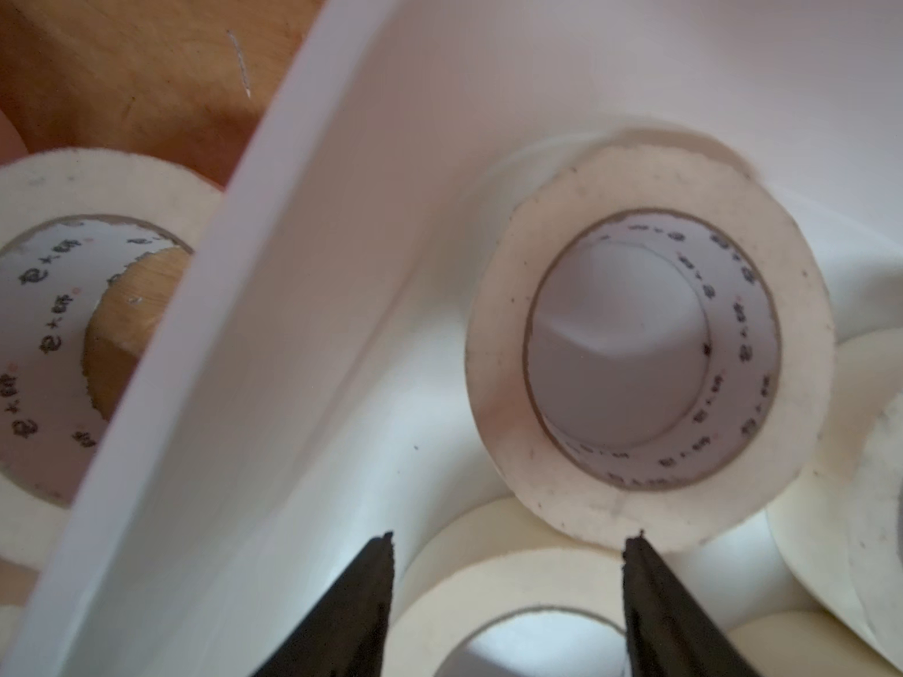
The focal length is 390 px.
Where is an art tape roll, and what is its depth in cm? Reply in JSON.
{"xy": [648, 405], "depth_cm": 15.3}
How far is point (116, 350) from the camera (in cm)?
14.5
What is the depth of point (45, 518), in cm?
11.1
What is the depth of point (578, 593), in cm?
11.6
